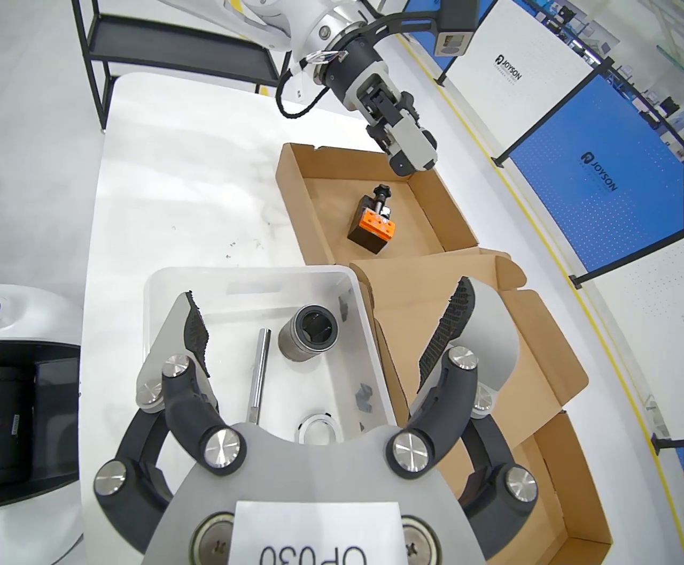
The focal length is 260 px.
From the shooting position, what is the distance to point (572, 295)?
2.13m

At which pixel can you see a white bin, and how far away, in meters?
[159, 278], 0.212 meters

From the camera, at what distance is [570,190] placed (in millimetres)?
2249

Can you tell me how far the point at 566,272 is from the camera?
226.6cm

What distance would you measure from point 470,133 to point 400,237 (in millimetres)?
3177

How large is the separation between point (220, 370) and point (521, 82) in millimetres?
3721

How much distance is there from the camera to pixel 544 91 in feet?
7.42

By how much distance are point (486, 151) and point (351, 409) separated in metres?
3.37

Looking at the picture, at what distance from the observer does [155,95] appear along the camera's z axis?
416mm

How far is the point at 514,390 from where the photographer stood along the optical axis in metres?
0.35

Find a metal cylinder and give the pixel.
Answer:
[308,331]

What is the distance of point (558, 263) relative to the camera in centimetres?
227.6

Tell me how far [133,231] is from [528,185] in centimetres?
341.7

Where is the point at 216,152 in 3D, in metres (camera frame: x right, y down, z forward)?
(-0.172, -0.203, 0.410)

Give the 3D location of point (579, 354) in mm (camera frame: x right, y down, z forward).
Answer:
(1964, 566, 1816)

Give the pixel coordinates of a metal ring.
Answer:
(318, 427)

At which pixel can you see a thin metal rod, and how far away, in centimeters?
(257, 374), 29.3 centimeters

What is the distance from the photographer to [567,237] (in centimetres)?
234.9

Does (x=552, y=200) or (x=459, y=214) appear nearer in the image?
(x=459, y=214)

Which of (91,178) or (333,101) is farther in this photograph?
(333,101)

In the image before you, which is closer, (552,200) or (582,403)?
(582,403)
